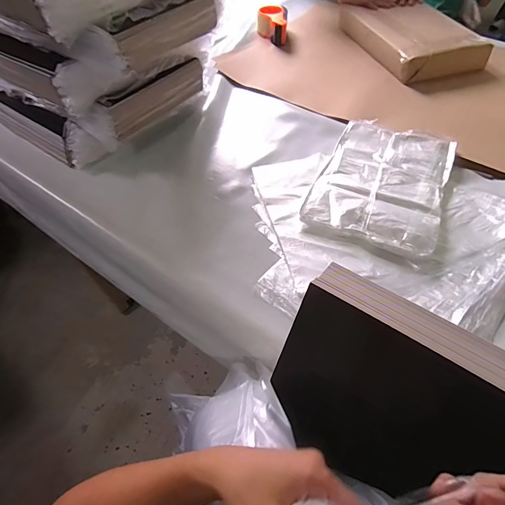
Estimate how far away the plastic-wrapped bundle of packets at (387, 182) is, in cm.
69.4
